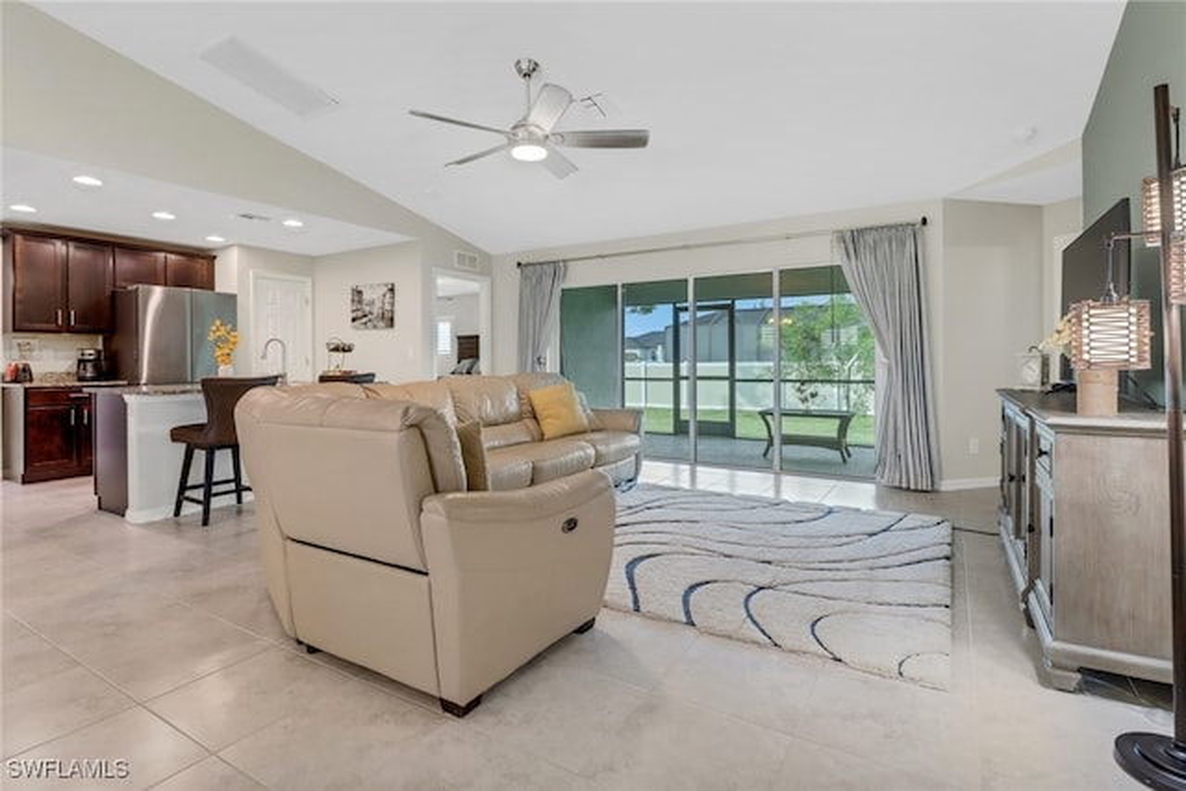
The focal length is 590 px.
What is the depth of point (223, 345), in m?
4.539
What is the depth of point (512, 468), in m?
3.699
